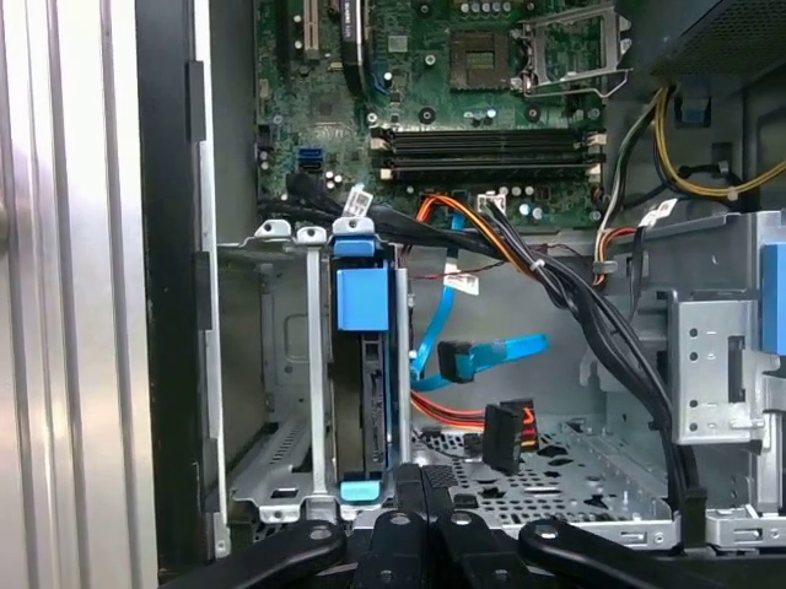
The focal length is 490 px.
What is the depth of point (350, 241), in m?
0.206
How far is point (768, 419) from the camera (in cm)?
20.4
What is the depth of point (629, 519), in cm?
22.3
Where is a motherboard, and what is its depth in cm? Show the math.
Location: (408, 98)
Endpoints: (258, 115), (603, 115)
Apparent size = 603 - 258 = 345 px
Real size ≈ 24.3 cm
Distance = focal length * real size / apparent size = 490 * 24.3 / 345 = 34.5 cm
